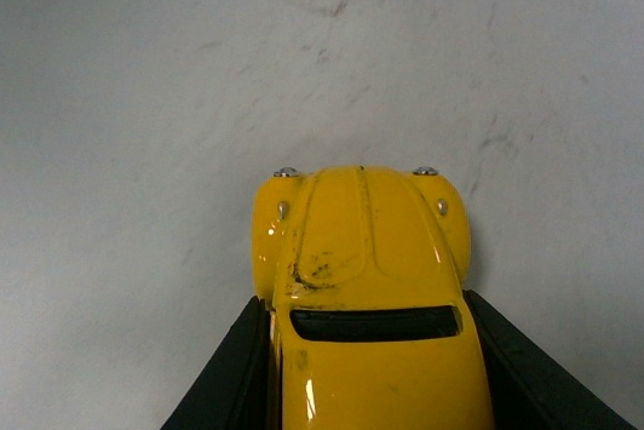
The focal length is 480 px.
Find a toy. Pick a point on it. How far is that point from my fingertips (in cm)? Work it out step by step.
Where the fingertips would meet: pixel (340, 310), depth ≈ 10.0 cm
Toy: pixel (366, 319), depth ≈ 8.4 cm
Ahead = object depth - fingertip depth = 8.4 - 10.0 = -1.6 cm
Right of the fingertips ≈ 0.3 cm
Down from the fingertips ≈ -0.2 cm
Total distance = sqrt(ahead^2 + right^2 + down^2) = sqrt((-1.6)^2 + 0.3^2 + (-0.2)^2) = 1.6 cm
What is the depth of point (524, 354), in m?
0.078
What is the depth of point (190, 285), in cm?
11.3
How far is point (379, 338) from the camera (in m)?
0.081
